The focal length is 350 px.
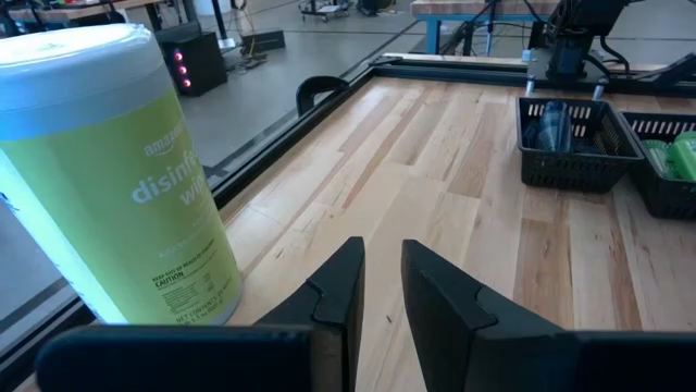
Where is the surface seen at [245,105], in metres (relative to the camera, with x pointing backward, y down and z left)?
(-3.108, -0.828, 0.927)

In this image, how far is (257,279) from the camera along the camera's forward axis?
12.73 inches

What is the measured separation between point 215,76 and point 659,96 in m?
3.733

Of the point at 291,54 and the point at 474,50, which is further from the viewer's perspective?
the point at 291,54

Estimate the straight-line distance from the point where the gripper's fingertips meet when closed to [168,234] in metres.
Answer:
0.164

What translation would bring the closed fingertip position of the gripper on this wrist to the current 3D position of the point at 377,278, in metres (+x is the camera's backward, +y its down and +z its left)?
(-0.204, 0.051, -0.015)

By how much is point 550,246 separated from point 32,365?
0.440m

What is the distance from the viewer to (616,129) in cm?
40.3

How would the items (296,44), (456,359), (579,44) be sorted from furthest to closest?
1. (296,44)
2. (579,44)
3. (456,359)

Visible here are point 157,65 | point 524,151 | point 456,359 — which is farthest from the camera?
point 524,151

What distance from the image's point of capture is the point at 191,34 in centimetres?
337.9

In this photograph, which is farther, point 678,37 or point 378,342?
point 678,37

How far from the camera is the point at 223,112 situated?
3.011 meters

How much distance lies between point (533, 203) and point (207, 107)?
324.5 cm

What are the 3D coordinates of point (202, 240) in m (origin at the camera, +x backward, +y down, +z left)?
(-0.242, 0.028, 0.102)

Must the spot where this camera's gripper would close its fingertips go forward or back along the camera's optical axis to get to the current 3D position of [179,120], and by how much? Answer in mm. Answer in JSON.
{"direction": "forward", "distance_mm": 103}

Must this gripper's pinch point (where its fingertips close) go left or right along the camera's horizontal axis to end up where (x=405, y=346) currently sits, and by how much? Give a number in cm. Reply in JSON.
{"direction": "right", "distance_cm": 3.0}

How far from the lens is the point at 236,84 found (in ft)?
11.752

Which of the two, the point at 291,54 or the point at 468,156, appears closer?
the point at 468,156

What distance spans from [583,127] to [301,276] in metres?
0.421

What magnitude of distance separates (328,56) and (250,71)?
0.909 metres

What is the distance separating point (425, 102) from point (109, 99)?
1.770ft

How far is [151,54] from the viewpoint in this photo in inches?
7.47

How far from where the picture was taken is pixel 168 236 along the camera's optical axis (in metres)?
0.218

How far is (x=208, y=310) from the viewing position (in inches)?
10.40

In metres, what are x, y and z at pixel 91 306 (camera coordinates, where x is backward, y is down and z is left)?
(-0.234, 0.072, 0.173)

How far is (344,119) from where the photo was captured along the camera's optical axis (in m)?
0.599
